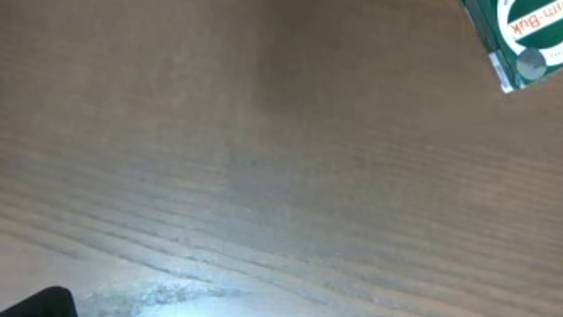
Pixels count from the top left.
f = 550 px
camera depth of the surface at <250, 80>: 311 mm
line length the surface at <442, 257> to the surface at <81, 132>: 214 mm
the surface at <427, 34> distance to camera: 312 mm
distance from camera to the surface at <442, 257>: 312 mm
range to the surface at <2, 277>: 310 mm
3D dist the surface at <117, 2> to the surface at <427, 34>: 177 mm
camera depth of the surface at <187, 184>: 311 mm
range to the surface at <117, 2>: 311 mm
